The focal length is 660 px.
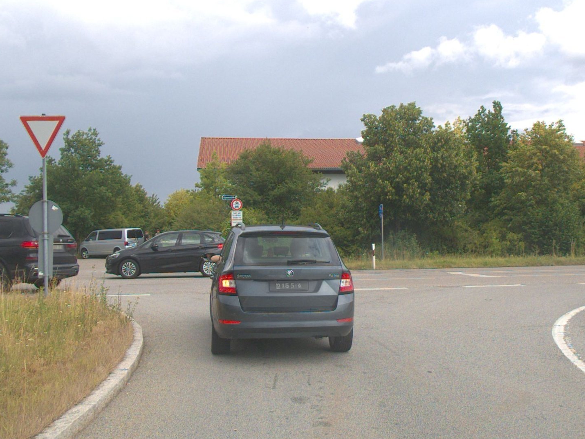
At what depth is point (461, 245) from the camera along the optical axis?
38253 mm

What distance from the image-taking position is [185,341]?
8.59 metres

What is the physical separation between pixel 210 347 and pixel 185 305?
18.0 feet

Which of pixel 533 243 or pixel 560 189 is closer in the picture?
pixel 533 243

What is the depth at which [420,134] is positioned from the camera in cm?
3714

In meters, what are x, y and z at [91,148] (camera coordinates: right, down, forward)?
(-14.79, -4.98, 49.43)

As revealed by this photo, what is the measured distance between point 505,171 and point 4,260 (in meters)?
29.4

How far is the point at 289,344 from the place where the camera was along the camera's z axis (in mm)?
7982

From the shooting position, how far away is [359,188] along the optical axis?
34961mm

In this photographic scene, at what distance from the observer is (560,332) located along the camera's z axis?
8.97 metres

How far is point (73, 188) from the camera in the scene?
48.1 metres

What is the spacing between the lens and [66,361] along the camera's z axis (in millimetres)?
6505

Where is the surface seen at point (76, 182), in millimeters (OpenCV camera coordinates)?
(-15423, -2532, 47978)

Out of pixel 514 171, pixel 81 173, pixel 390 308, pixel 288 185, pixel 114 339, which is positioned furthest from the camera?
pixel 81 173

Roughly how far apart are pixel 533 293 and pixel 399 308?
3.67m

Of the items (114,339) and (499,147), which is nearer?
(114,339)

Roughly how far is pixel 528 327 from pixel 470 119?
1417 inches

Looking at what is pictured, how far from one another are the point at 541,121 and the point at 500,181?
5.53 meters

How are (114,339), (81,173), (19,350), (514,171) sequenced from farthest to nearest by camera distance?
(81,173), (514,171), (114,339), (19,350)

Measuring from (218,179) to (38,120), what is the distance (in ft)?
113

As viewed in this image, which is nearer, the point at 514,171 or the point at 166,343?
the point at 166,343

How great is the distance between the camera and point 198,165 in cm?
5126

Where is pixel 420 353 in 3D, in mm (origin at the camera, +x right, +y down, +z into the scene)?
(1501, 1499, 7677)
